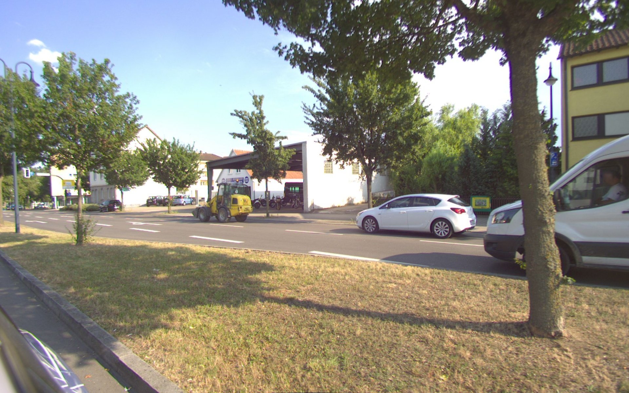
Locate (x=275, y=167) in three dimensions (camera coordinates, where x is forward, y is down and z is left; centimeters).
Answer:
(2126, -176, 221)

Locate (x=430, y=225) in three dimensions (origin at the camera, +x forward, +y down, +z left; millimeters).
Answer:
(10849, 963, -4020)

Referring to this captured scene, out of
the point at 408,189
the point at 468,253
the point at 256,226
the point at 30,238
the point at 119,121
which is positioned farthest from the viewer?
the point at 408,189

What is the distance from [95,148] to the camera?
28.5 feet

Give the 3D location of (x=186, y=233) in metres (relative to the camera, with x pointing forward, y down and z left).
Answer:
(14.26, 1.61, 5.39)

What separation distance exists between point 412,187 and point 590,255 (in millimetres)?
15222

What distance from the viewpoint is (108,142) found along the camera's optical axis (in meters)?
8.95

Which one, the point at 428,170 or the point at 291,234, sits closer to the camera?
the point at 291,234

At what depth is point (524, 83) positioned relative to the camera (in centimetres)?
293

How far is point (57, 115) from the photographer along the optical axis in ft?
31.1

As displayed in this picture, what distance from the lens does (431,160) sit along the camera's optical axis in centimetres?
2359

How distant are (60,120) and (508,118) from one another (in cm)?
2361

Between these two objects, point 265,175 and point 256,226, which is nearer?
point 256,226

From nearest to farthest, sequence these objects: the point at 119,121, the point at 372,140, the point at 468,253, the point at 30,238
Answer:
the point at 468,253 < the point at 119,121 < the point at 30,238 < the point at 372,140

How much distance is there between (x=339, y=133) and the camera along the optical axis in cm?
1682

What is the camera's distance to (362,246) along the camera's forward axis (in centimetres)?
928

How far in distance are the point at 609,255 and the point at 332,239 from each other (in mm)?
7374

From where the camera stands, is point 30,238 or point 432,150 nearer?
point 30,238

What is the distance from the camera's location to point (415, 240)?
35.0ft

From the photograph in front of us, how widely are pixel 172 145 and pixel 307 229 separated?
20465 millimetres

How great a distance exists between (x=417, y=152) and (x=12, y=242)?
16.0 meters

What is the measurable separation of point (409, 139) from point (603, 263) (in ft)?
35.3

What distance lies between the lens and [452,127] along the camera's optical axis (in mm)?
27450
